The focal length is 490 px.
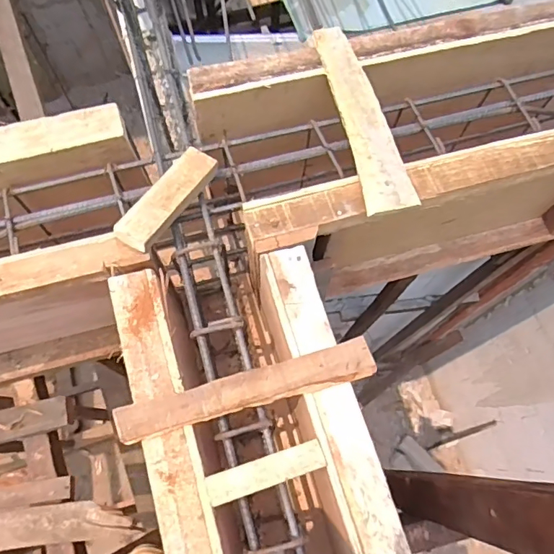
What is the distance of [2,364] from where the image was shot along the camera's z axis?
1.006 metres

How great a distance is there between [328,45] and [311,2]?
205.1cm

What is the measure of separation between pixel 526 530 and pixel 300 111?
70.8 cm

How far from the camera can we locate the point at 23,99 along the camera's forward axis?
7.523 ft

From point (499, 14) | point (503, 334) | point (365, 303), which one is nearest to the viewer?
point (499, 14)

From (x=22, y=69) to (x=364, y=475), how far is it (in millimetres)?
2421

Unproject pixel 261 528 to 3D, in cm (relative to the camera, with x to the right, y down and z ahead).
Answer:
(-2.7, 43.8, 84.8)

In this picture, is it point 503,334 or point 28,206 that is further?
point 503,334

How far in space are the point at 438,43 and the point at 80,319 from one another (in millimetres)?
894

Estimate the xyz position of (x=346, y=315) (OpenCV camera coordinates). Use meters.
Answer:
(0.313, 0.173, 2.189)

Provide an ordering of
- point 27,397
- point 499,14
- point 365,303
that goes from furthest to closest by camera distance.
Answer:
point 365,303 > point 27,397 > point 499,14

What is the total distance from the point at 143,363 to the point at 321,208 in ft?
1.151

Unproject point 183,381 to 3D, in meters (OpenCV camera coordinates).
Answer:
(-0.127, 0.142, 0.662)

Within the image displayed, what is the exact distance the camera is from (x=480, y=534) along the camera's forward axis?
25.06 inches

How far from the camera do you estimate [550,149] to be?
80.0 cm

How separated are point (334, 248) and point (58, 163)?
1.886ft

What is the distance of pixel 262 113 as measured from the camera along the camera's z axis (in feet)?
2.901

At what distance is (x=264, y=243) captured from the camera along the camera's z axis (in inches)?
28.94

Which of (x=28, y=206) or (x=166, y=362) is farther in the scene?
(x=28, y=206)

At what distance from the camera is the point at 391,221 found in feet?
3.543

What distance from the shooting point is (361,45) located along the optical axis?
0.856 metres

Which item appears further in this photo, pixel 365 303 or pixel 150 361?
pixel 365 303

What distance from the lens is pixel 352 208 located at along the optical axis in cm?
75.3
